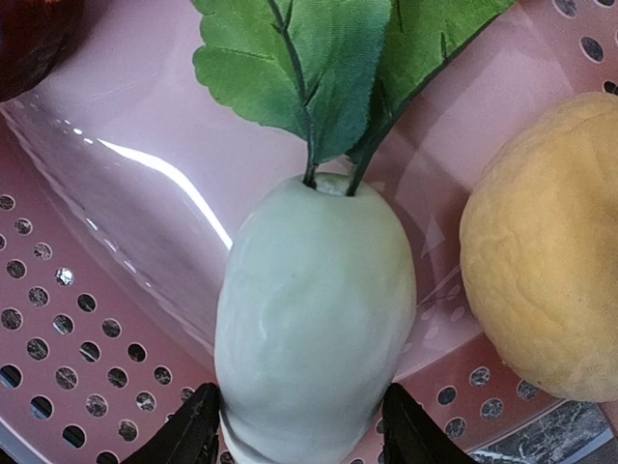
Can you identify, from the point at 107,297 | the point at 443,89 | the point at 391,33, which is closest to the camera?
the point at 391,33

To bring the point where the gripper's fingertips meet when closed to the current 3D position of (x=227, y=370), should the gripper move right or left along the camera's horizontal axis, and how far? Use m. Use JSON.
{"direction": "left", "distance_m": 0.019}

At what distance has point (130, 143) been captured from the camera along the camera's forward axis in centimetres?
10.9

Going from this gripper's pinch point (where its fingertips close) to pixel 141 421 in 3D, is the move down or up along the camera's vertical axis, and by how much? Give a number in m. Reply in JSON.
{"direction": "down", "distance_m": 0.019}

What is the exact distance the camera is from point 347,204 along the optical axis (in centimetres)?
7.5

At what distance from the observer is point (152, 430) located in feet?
0.333

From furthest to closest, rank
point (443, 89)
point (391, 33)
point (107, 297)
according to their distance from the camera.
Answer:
point (107, 297) → point (443, 89) → point (391, 33)

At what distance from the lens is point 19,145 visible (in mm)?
113

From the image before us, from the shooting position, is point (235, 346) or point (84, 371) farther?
point (84, 371)

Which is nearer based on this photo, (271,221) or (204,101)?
(271,221)

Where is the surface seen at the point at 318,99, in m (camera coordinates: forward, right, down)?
(0.068, 0.004, -0.029)

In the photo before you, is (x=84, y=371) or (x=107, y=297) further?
(x=107, y=297)

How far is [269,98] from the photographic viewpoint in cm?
7.3

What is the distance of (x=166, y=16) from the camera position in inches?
3.55

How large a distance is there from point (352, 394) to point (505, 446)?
0.191ft

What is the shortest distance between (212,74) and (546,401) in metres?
0.136

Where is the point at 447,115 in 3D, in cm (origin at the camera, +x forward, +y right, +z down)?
(8.9, 4.5, -3.5)

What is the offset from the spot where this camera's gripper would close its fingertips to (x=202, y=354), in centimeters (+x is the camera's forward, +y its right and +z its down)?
(4.6, -4.5, 0.3)

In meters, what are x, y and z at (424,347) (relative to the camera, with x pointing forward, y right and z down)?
(0.121, 0.050, 0.046)

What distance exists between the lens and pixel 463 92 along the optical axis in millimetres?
85

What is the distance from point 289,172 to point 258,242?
37 mm

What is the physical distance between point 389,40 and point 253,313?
0.070m

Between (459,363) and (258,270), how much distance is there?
3.63 inches

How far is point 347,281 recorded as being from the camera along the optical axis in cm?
7.0

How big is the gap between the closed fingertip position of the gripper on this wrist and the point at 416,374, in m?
0.058

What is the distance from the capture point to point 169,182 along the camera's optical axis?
0.113 meters

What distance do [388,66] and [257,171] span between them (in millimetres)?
54
